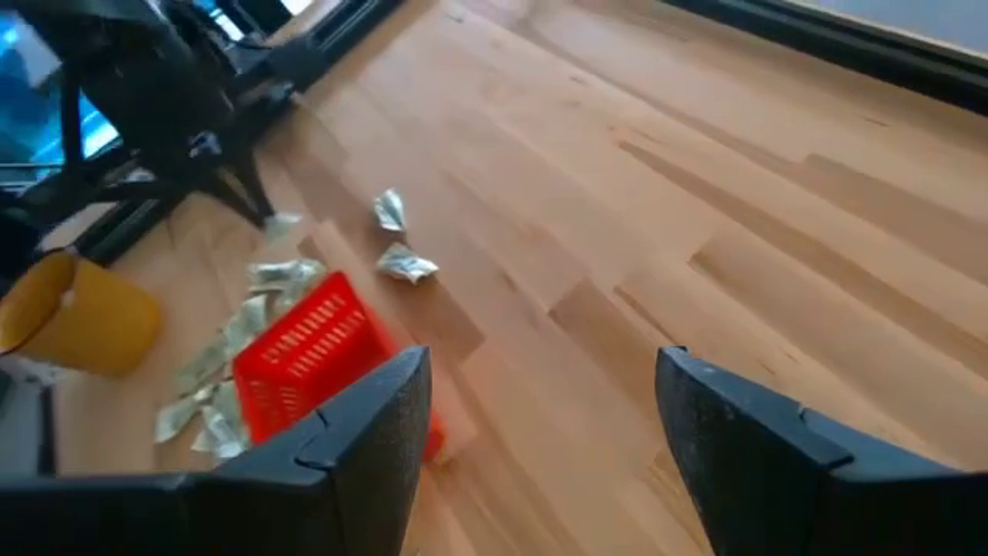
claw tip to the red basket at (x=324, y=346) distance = 0.33 m
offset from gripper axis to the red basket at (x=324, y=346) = 0.15 m left, then 0.14 m down
